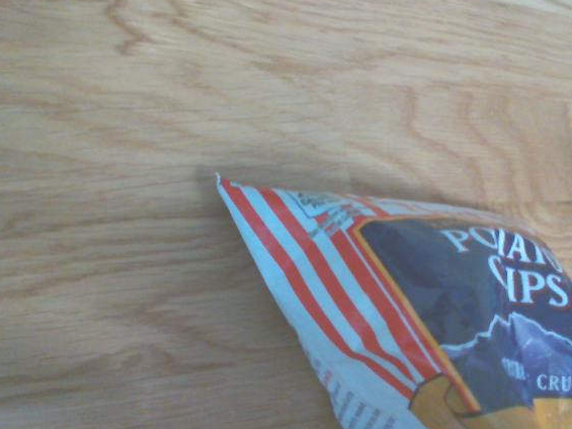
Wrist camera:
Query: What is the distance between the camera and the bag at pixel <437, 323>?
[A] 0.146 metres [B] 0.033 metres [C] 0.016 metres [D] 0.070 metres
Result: A
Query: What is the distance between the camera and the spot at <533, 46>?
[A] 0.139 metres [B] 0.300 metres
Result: B
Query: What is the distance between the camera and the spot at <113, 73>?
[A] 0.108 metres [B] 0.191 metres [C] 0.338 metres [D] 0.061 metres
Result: B
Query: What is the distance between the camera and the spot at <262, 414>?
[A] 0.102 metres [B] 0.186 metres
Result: B
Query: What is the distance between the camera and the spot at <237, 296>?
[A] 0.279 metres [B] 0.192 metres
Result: B
